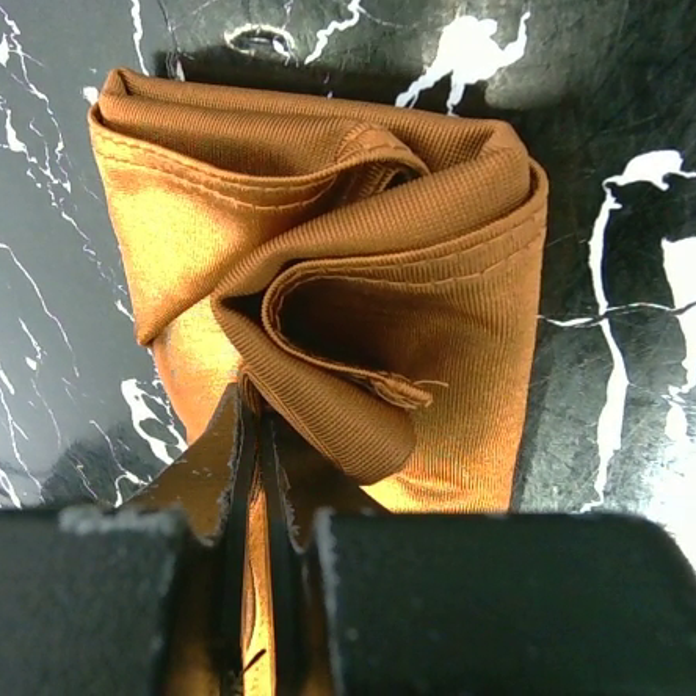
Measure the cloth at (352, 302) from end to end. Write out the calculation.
Actual span ≈ 7.7 cm
Edges: (126, 271), (534, 328)
Span in pixels = √((534 − 126)² + (328 − 271)²) = 412 px
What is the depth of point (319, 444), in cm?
10.2
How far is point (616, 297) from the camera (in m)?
0.095
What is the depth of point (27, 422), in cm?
26.7
